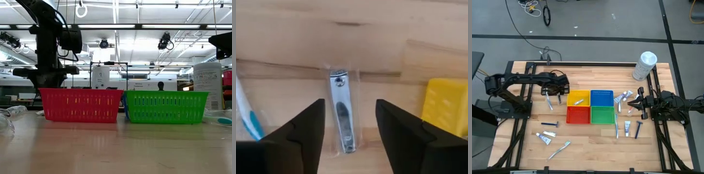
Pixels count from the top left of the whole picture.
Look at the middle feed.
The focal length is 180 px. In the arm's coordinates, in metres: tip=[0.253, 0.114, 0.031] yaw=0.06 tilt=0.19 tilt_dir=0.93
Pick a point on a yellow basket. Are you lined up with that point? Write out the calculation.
Yellow basket: at (462, 109)
Where the gripper would land: (343, 93)
Error right in the picture ≈ 0.061 m
Error up in the picture ≈ 0.003 m
Picture right, in the arm's axes = (cos(yaw), sin(yaw)) = (cos(0.06), sin(0.06)) = (0.998, 0.060)
Picture up, in the arm's axes = (-sin(yaw), cos(yaw)) = (-0.060, 0.998)
Move = error right * picture right + error up * picture up = 0.061 * (0.998, 0.060) + 0.003 * (-0.060, 0.998) = (0.061, 0.007) m
New position = tip + move = (0.253, 0.114) + (0.061, 0.007) = (0.314, 0.121) m
Distance to move = sqrt(0.061^2 + 0.007^2) = 0.061 m
Lined up (within 0.02 m)? 0.061 >= 0.02, so no
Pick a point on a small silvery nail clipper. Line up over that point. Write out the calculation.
Small silvery nail clipper: at (341, 110)
Where the gripper would land: (343, 93)
Error right in the picture ≈ -0.001 m
Error up in the picture ≈ -0.015 m
Picture right, in the arm's axes = (cos(yaw), sin(yaw)) = (cos(0.06), sin(0.06)) = (0.998, 0.060)
Picture up, in the arm's axes = (-sin(yaw), cos(yaw)) = (-0.060, 0.998)
Move = error right * picture right + error up * picture up = -0.001 * (0.998, 0.060) + (-0.015) * (-0.060, 0.998) = (0.000, -0.015) m
New position = tip + move = (0.253, 0.114) + (0.000, -0.015) = (0.253, 0.099) m
Distance to move = sqrt(0.000^2 + (-0.015)^2) = 0.015 m
Already lined up (within 0.02 m)? 0.015 < 0.02, so yes
